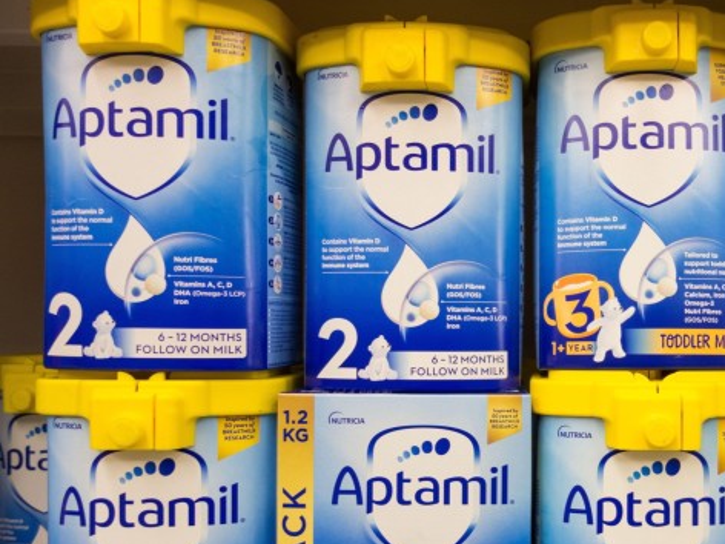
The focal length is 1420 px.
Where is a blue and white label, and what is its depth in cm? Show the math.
Position in the image: (171, 206)
Endpoints: (174, 366), (186, 34)
Apparent size = sqrt((186 - 174)**2 + (366 - 34)**2) = 332 px
True size ~ 16.9 cm
Distance from the camera = focal length * true size / apparent size = 1420 * 16.9 / 332 = 72.3 cm
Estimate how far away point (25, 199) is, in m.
0.92
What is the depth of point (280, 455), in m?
0.73
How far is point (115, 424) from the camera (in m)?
0.70
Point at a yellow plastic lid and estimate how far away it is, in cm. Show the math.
Position in the image: (157, 404)
Endpoints: (37, 411), (298, 386)
Apparent size = sqrt((298 - 37)**2 + (411 - 386)**2) = 262 px
True size ~ 13.1 cm
Distance from the camera = focal length * true size / apparent size = 1420 * 13.1 / 262 = 71.0 cm
